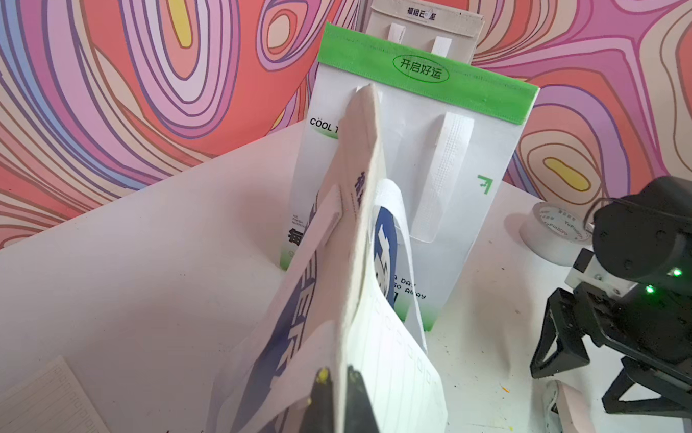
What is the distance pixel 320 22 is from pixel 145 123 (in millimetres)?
409

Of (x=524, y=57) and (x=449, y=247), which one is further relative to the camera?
(x=524, y=57)

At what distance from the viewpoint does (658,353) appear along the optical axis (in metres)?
0.295

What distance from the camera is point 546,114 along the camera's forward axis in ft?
2.233

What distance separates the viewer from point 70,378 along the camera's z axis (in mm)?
309

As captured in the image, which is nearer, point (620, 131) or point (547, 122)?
point (620, 131)

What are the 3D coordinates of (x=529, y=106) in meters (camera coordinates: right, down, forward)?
(0.154, -0.087, 0.290)

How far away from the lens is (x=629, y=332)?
31.1 centimetres

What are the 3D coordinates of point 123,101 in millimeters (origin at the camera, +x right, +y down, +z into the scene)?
(-302, -147, 446)

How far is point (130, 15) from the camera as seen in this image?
406mm

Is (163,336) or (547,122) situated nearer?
(163,336)

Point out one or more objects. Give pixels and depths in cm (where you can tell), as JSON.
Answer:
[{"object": "green bag", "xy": [419, 107], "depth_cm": 31.5}, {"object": "table", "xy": [159, 266], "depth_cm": 41.2}, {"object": "blue-and-white bag", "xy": [281, 335]}, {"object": "receipt", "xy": [398, 373]}, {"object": "pink stapler", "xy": [572, 419], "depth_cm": 34.5}]

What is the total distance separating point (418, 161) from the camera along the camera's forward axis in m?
0.326

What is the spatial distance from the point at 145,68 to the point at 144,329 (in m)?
0.320

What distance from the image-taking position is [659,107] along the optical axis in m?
0.583

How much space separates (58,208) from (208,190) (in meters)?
0.189

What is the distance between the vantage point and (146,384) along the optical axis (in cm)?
31.8

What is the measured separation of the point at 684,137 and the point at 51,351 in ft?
3.001
